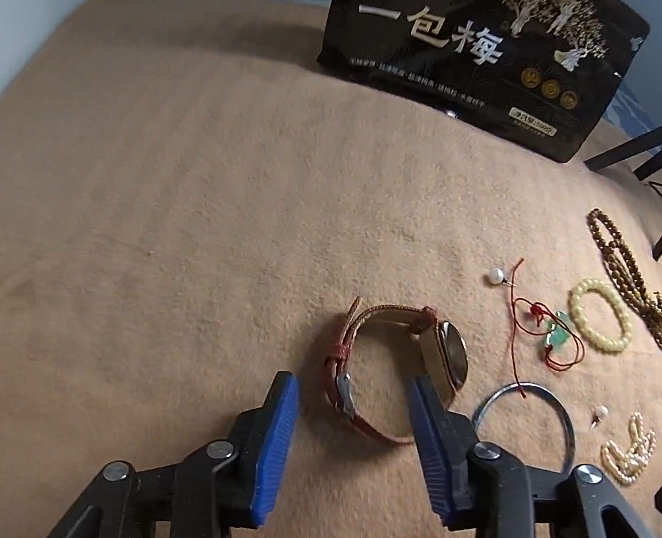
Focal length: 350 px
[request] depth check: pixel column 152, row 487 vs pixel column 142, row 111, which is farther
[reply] Pixel column 142, row 111
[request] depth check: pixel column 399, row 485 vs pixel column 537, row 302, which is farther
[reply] Pixel column 537, row 302
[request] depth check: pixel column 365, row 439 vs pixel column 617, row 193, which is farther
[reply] Pixel column 617, row 193
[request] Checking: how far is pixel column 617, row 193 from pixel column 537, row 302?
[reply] About 22.8cm
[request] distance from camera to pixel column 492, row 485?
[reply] About 5.8cm
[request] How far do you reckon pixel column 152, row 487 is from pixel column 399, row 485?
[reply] About 10.4cm
